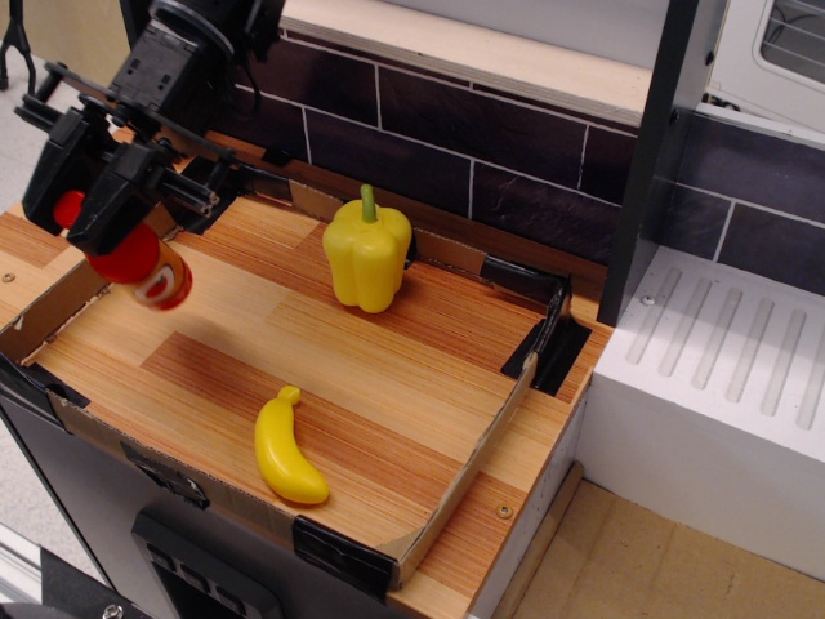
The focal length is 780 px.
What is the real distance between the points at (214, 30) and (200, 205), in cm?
7.7
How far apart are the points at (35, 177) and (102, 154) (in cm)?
2.9
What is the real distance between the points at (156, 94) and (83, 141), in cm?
3.7
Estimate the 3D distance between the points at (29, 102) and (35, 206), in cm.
5.3
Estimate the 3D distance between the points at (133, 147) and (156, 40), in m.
0.051
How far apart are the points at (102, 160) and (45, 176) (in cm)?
2.5
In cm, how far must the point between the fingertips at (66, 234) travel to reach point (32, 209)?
1.7
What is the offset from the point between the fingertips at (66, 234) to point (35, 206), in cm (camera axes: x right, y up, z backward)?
-0.8, 1.0, 1.1
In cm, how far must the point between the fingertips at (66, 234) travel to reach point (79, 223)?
1.8
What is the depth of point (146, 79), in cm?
33.7
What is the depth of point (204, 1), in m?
0.343
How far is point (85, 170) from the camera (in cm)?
34.9
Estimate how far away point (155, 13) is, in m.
0.347
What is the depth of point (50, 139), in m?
0.332
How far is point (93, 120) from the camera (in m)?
0.341
